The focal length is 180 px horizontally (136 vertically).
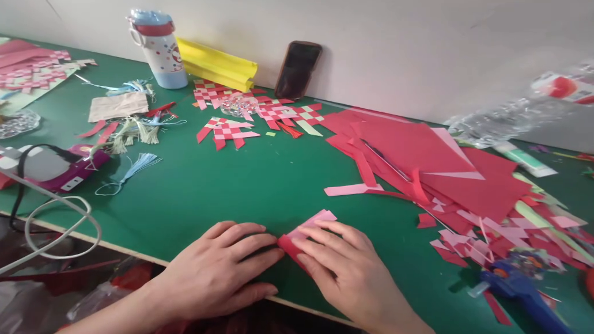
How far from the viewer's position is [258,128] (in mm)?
400

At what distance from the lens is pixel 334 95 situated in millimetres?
514

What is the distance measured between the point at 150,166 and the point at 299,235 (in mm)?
292

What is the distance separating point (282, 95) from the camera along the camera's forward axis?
1.549 ft

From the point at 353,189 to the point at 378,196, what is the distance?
4.7 centimetres

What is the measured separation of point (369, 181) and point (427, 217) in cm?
11.4

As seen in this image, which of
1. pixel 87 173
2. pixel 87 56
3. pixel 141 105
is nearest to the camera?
pixel 87 173

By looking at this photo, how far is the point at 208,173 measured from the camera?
0.992 ft

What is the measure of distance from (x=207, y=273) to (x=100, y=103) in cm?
51.4

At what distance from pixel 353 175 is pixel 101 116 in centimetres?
56.7

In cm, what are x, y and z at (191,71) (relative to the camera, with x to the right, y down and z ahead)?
(-29.1, -35.3, 41.9)

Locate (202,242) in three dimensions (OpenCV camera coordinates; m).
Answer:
(-0.119, 0.125, 0.221)

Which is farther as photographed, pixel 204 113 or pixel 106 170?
pixel 204 113

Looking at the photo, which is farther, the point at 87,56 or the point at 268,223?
the point at 87,56

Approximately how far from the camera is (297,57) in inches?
16.04

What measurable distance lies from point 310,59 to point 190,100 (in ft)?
1.059

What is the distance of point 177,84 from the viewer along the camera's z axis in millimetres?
402

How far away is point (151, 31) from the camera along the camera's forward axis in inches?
10.91

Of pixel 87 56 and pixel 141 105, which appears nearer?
pixel 141 105

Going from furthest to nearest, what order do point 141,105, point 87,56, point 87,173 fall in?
point 87,56
point 141,105
point 87,173

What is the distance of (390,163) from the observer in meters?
0.434

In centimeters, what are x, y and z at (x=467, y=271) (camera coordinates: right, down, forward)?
(23.6, 19.4, 34.2)

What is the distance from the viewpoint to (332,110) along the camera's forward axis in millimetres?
512
